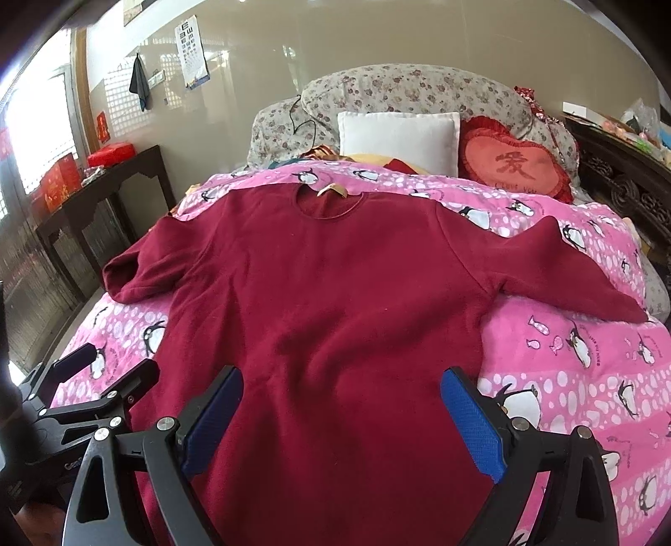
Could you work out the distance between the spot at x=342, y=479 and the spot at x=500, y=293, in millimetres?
Just about 210 mm.
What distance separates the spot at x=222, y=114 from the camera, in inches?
Maybe 41.4 in.
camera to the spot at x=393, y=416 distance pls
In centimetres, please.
About 17.2 cm from the camera.
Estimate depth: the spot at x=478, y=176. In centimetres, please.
The spot at x=478, y=176 sits about 65.2 cm away.
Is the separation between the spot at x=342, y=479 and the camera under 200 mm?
yes
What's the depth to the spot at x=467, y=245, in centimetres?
Roughly 24.7 cm.
